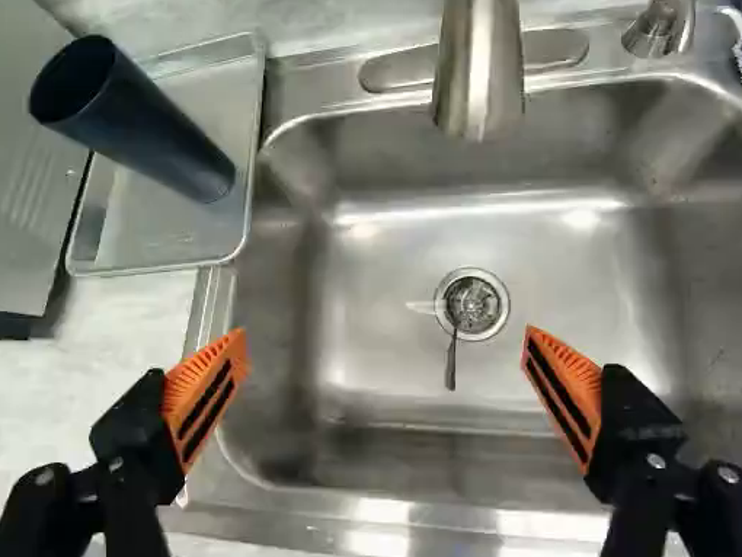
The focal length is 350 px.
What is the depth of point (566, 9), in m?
0.408
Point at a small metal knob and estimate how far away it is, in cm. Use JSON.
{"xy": [667, 22], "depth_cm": 33.7}
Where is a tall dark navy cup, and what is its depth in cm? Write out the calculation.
Location: (147, 133)
Edge pixels: (118, 163), (157, 88)
Size in the image = √((157 - 118)² + (163 - 88)²) = 85 px
Real size ≈ 7.5 cm
Depth = focal length × real size / size in the image = 350 × 7.5 / 85 = 30.9 cm
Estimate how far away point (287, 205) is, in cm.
48.9
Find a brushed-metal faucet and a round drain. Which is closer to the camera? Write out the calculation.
Brushed-metal faucet: at (480, 54), depth ≈ 17.5 cm
Round drain: at (470, 304), depth ≈ 51.7 cm
Comparison: 17.5 < 51.7
Closer to the camera: brushed-metal faucet
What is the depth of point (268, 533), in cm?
30.9
